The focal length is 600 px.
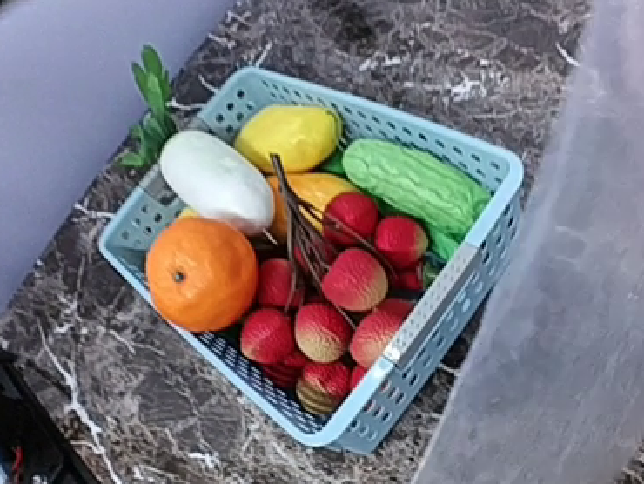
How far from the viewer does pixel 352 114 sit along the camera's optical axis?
443 mm

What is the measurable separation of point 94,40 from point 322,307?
0.518 m

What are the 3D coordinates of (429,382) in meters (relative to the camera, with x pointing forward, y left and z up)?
(0.385, -0.071, -0.093)

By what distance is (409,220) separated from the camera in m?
0.400

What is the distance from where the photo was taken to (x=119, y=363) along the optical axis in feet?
1.721

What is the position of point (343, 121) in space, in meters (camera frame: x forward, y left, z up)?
(0.459, -0.017, 0.094)

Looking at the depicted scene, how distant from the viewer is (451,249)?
395 millimetres

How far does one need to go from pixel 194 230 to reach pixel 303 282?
81mm

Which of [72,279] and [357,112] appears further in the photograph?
[72,279]

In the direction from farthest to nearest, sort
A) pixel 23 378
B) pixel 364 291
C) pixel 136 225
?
pixel 23 378
pixel 136 225
pixel 364 291

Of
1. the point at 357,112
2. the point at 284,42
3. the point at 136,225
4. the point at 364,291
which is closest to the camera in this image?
the point at 364,291

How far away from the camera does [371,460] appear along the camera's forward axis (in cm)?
37.5

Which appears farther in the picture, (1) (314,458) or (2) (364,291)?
(1) (314,458)

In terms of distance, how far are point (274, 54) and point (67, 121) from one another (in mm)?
279

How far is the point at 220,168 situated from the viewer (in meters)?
0.431

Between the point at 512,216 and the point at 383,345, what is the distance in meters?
0.118

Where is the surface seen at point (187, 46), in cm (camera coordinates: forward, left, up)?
(79.3, 18.9, 27.4)

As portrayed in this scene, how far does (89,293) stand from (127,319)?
7.9 centimetres

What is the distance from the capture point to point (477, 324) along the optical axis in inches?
15.40

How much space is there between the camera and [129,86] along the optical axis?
75.2 centimetres

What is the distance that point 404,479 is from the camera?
35.9 cm

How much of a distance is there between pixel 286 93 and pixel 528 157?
0.208 metres

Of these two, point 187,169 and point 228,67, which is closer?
point 187,169
